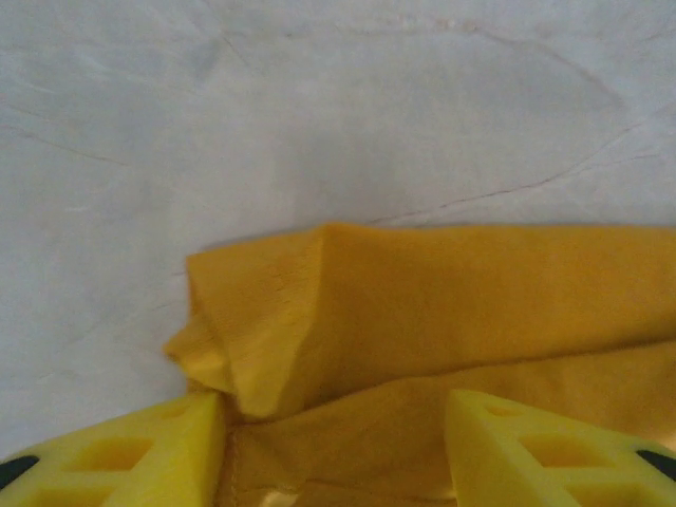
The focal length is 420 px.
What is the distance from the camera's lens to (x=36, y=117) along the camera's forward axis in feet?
0.321

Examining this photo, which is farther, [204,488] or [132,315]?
[132,315]

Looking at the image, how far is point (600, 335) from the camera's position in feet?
0.335

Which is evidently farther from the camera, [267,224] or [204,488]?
[267,224]

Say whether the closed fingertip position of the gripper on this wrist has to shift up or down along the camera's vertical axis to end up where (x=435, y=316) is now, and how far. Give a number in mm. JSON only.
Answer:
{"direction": "up", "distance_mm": 20}

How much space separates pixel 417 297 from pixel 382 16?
2.59 inches

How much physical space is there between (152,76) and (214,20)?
1.9 cm

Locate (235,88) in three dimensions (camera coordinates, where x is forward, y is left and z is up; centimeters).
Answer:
(9.7, 2.3, 3.9)

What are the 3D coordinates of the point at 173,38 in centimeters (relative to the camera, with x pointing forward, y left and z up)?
(9.5, 3.6, 5.0)

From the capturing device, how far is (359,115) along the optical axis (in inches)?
3.85

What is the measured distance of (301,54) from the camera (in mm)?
95

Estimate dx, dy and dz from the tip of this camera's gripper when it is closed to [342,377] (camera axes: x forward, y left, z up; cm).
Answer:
(1.1, -0.2, 0.4)

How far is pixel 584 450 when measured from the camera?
66 mm

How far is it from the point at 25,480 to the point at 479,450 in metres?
0.070

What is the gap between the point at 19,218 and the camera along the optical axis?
4.03 inches

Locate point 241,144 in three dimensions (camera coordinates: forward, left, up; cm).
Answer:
(9.9, 2.2, 2.7)

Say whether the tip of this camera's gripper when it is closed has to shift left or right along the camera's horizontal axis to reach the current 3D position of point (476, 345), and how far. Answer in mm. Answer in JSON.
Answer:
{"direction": "right", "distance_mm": 35}

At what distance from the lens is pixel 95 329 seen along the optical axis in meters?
0.108

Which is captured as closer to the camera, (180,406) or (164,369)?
(180,406)

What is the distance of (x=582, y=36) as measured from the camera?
0.310 feet

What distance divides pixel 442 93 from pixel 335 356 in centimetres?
6.8

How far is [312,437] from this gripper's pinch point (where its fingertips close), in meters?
0.014

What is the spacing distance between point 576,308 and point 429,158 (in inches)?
2.03

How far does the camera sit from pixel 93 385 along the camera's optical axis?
0.111m

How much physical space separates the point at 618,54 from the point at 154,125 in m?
0.110
